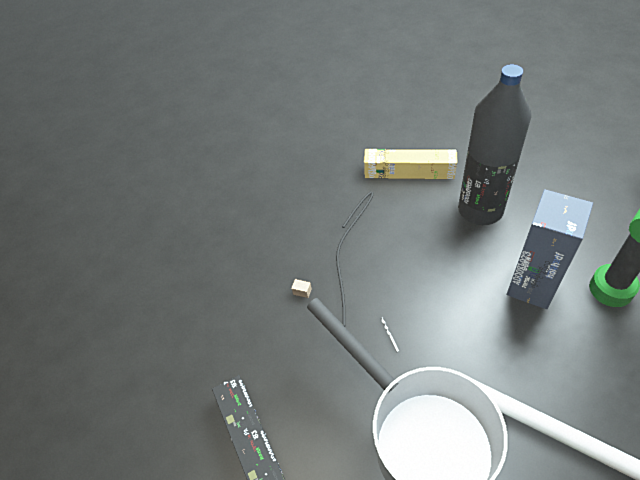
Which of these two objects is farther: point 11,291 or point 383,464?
point 11,291

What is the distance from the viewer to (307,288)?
0.904 meters

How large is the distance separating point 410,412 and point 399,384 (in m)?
0.078

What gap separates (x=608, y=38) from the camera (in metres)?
1.302

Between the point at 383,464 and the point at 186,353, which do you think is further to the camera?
the point at 186,353

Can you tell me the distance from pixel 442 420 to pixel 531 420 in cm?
12.4

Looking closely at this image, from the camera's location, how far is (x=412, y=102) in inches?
48.16

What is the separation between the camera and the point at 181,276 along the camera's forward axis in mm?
975

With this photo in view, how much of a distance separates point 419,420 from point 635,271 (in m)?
0.404

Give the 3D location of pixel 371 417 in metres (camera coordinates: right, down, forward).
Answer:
(0.078, 0.270, 0.777)

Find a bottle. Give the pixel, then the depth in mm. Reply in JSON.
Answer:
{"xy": [494, 149], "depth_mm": 829}

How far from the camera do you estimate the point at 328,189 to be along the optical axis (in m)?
1.076

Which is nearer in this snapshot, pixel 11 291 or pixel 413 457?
pixel 413 457

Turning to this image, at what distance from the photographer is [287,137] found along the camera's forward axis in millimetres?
1190

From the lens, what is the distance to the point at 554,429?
717mm

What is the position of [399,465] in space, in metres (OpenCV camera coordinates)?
(0.113, 0.322, 0.727)

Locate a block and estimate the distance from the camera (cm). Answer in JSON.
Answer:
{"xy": [301, 288], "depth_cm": 90.5}

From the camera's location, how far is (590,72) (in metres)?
1.226

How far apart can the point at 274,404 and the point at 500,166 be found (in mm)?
538
